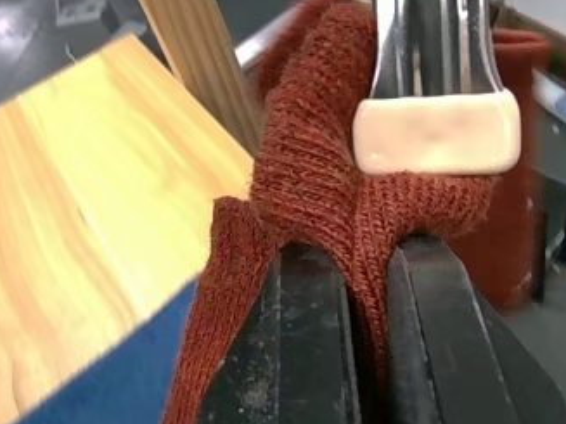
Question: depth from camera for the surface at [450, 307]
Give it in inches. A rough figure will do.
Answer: ~3 in

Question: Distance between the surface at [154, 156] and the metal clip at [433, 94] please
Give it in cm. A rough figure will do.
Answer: ~36 cm

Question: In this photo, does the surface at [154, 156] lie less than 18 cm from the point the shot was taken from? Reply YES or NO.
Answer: NO

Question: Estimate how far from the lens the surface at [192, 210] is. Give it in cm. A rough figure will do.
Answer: ~40 cm

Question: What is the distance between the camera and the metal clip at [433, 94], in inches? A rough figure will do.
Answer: ~4 in

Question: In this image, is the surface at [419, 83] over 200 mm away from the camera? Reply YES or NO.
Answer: NO

